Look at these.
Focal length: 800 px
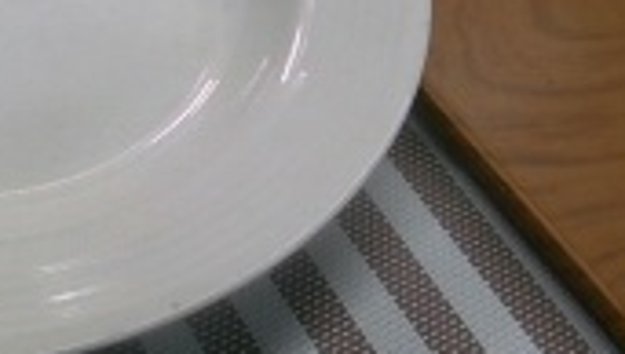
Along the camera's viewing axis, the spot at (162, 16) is 0.214 meters out.
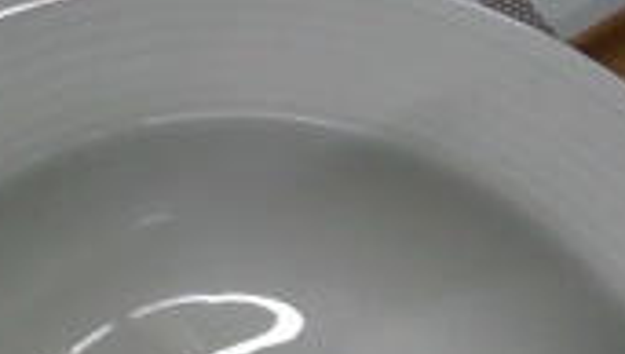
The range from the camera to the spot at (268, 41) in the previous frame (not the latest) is 0.198 meters.
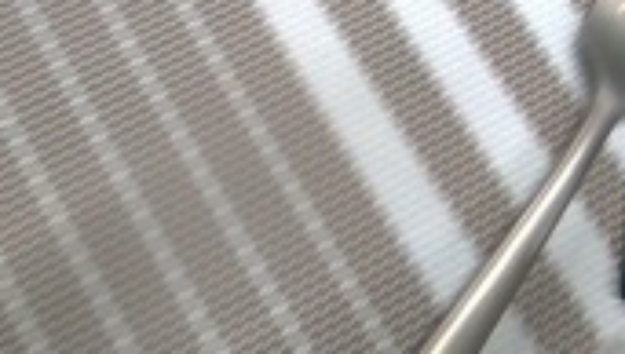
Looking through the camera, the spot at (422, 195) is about 0.142 meters away.
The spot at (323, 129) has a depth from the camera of 0.142 meters.
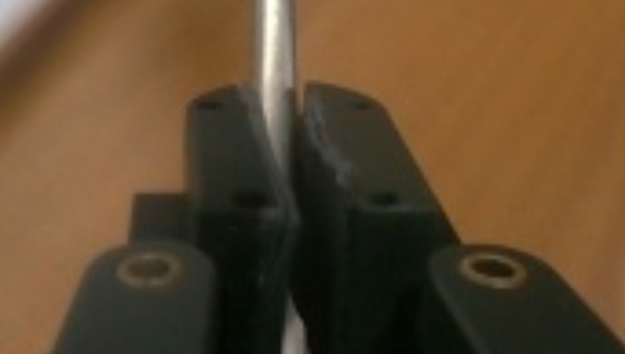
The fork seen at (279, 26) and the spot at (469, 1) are 0.067 meters apart.
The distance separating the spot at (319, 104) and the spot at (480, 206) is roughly 0.064 meters.
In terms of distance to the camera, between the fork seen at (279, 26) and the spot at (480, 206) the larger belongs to the spot at (480, 206).
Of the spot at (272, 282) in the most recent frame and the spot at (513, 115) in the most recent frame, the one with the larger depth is the spot at (513, 115) in the most recent frame.
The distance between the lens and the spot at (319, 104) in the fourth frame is 0.104 meters.
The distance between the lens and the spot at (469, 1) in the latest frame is 0.169 meters.
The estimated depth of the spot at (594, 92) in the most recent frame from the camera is 0.171 meters.
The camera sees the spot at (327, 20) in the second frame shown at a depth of 0.147 meters.
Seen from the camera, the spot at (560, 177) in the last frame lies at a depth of 0.164 meters.
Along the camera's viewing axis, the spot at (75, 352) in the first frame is 0.134 meters out.
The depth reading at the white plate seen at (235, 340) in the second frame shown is 0.145 meters.
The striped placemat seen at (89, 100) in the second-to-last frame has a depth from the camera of 0.135 meters.
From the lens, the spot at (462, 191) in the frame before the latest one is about 0.143 meters away.
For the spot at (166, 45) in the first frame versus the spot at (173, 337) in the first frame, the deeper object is the spot at (166, 45) in the first frame.
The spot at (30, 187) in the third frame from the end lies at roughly 0.132 meters from the camera.
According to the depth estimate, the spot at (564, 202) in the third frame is 0.146 meters from the camera.
